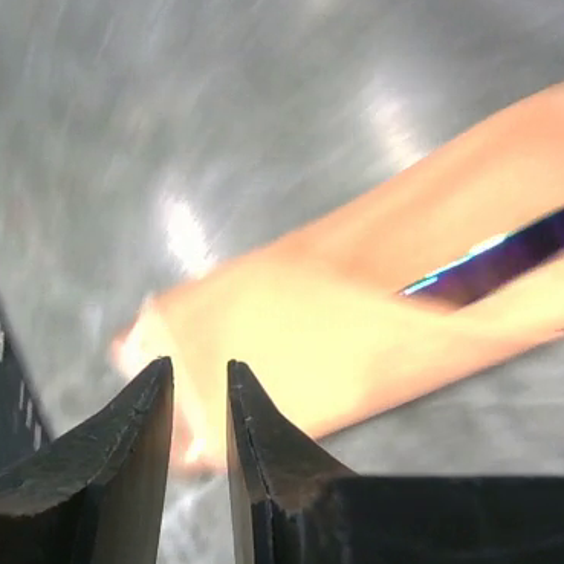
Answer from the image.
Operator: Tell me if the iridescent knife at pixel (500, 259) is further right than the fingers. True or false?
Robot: True
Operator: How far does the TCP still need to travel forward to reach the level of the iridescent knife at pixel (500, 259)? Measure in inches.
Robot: 3.8 inches
